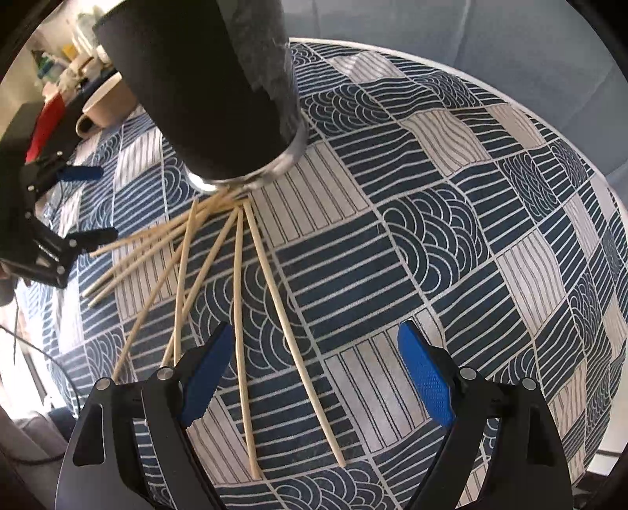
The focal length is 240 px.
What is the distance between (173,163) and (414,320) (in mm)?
252

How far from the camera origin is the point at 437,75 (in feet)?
0.704

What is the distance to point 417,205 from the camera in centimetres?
16.4

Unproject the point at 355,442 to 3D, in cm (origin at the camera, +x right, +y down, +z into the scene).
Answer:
(2.7, 11.7, 12.1)

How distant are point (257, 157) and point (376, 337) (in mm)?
145

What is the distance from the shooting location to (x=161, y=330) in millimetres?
151

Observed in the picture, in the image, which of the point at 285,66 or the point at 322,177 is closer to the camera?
the point at 285,66

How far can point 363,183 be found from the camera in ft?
0.566

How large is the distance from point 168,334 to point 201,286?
47 millimetres

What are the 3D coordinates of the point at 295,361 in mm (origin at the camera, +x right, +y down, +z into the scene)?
(-11, 62, 138)

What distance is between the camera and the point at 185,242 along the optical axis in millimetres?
155

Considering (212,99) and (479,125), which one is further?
(479,125)

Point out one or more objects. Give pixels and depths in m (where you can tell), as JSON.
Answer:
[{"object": "tumbler", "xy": [212, 79], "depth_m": 0.088}, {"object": "mug", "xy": [106, 102]}, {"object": "chopsticks", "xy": [240, 298], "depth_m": 0.151}]

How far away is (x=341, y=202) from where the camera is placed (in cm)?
16.9

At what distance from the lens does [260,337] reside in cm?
14.6

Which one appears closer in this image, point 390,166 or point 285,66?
point 285,66

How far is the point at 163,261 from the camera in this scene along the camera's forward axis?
16.8 centimetres

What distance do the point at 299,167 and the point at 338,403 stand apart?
0.171 metres
